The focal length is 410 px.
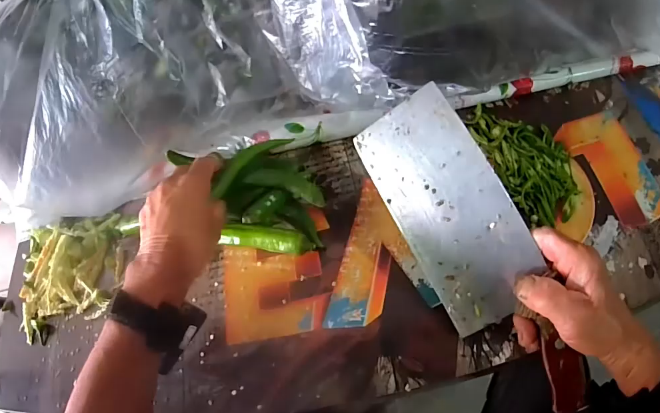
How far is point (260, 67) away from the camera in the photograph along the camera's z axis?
1.450 ft

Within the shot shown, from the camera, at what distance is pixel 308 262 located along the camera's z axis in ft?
1.231

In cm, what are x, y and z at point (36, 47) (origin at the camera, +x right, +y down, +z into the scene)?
(-26.6, -14.7, 28.5)

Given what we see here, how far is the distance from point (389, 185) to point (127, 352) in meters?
0.229

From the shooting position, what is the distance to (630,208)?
1.033 ft

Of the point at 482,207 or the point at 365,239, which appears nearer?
the point at 482,207

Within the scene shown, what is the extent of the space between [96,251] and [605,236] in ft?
1.820

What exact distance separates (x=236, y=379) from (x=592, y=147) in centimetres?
41.0

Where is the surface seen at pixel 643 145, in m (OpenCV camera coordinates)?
(0.340, -0.061, 0.340)

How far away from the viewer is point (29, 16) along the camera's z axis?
0.901 feet

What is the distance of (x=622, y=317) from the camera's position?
0.225 m

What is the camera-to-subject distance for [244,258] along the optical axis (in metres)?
0.398

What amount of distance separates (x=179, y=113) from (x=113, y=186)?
12.0cm

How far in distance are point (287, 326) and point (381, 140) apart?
17.8cm

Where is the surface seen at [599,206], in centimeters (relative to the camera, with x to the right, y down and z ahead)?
(25.6, 0.2, 32.6)

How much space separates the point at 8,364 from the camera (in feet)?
1.288

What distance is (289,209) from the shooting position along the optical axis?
40.2cm

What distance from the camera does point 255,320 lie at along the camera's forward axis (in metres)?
0.360

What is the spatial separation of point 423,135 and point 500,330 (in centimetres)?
16.8
